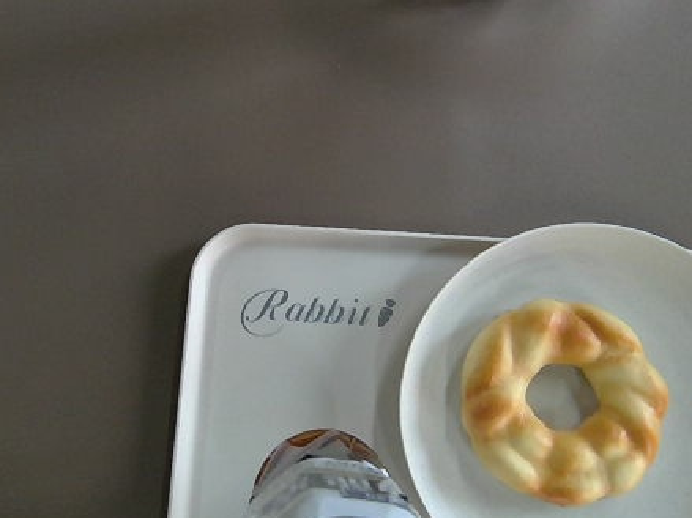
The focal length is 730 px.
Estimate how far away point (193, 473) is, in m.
0.398
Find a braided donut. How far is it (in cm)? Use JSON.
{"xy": [579, 466], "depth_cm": 36.2}
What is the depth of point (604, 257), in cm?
39.8
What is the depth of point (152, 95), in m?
0.447
